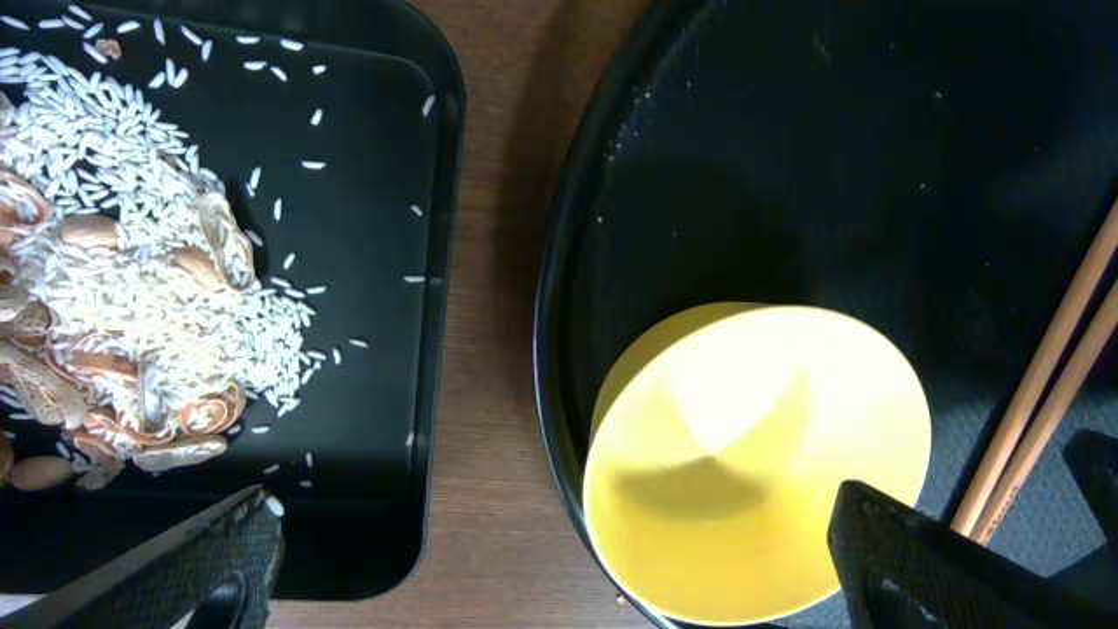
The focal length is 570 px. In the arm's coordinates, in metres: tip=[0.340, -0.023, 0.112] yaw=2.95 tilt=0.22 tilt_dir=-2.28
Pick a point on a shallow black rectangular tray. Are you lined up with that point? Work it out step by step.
Shallow black rectangular tray: pixel (355, 233)
Going straight down, the gripper lands at: (521, 320)
Offset right in the image ≈ -0.057 m
Offset up in the image ≈ 0.033 m
Image right, in the arm's axes = (cos(yaw), sin(yaw)) = (cos(2.95), sin(2.95)) = (-0.982, 0.190)
Image up, in the arm's axes = (-sin(yaw), cos(yaw)) = (-0.190, -0.982)
Move = offset right × image right + offset up × image up = -0.057 × (-0.982, 0.190) + 0.033 × (-0.190, -0.982) = (0.050, -0.043) m
Goal = tip + move = (0.340, -0.023) + (0.050, -0.043) = (0.390, -0.066) m
Length of the move = √(0.050² + (-0.043)²) = 0.066 m
Lined up (within 0.02 m)? 0.066 ≥ 0.02, so no
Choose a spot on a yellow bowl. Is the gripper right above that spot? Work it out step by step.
Yellow bowl: pixel (762, 404)
Going straight down, the gripper lands at: (521, 320)
Offset right in the image ≈ 0.093 m
Offset up in the image ≈ -0.033 m
Image right, in the arm's axes = (cos(yaw), sin(yaw)) = (cos(2.95), sin(2.95)) = (-0.982, 0.190)
Image up, in the arm's axes = (-sin(yaw), cos(yaw)) = (-0.190, -0.982)
Move = offset right × image right + offset up × image up = 0.093 × (-0.982, 0.190) + (-0.033) × (-0.190, -0.982) = (-0.085, 0.050) m
Goal = tip + move = (0.340, -0.023) + (-0.085, 0.050) = (0.255, 0.027) m
Length of the move = √((-0.085)² + 0.050²) = 0.099 m
Lined up (within 0.02 m)? 0.099 ≥ 0.02, so no
